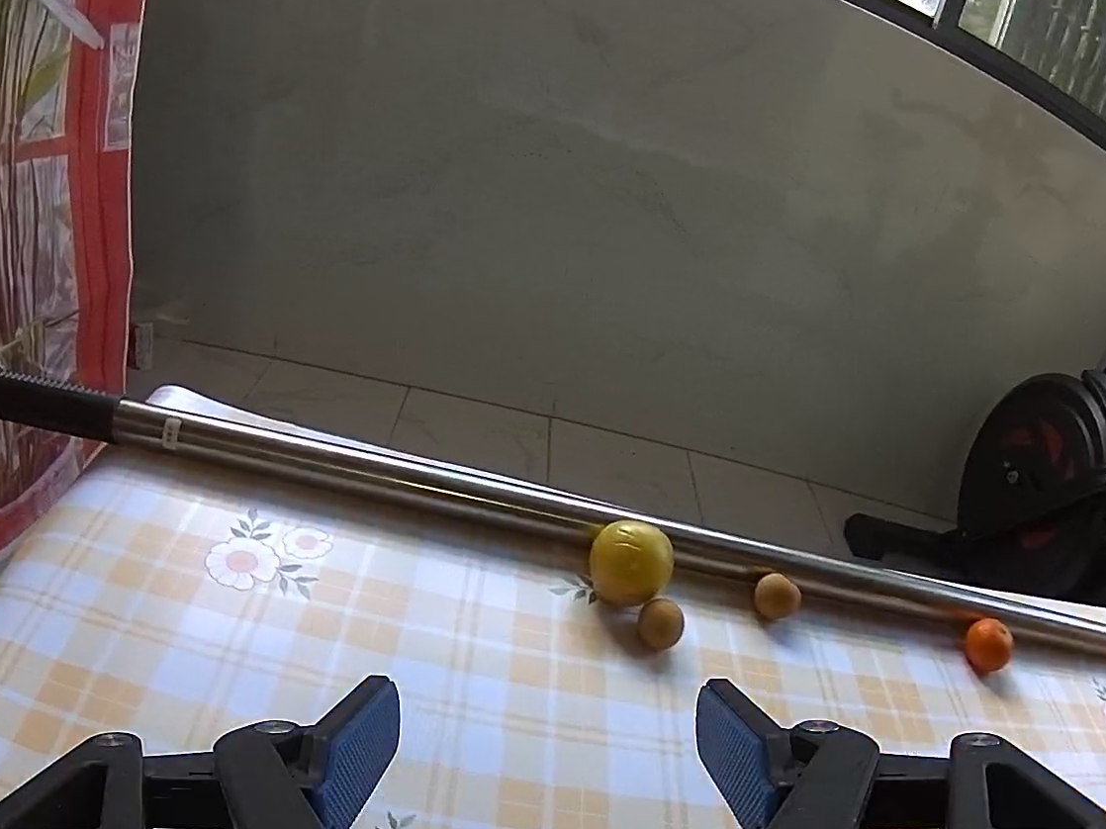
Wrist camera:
When the yellow-green fruit located at (632,556) is moved to the black grip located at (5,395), does it go right or left in the photo?
[1] left
[2] right
[1] left
The yellow-green fruit located at (632,556) is the goal: which vertical direction on screen gets the black grip there?
[1] up
[2] down
[2] down
Does the yellow-green fruit located at (632,556) measure more than 1.9cm in width?
[1] No
[2] Yes
[2] Yes
